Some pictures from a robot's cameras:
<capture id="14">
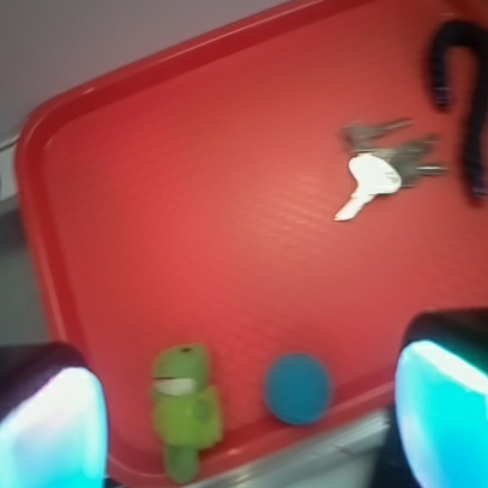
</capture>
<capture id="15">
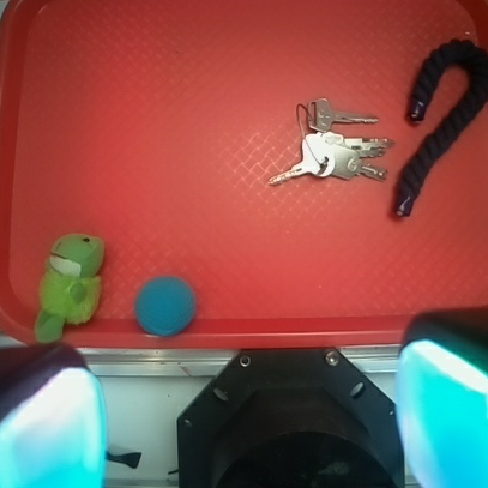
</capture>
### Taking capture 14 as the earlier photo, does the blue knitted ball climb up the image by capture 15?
yes

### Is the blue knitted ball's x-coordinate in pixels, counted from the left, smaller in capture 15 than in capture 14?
yes

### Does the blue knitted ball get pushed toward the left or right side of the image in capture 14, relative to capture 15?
right

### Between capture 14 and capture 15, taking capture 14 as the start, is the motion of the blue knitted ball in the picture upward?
yes

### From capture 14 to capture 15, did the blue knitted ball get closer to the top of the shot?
yes

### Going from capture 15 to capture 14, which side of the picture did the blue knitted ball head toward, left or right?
right

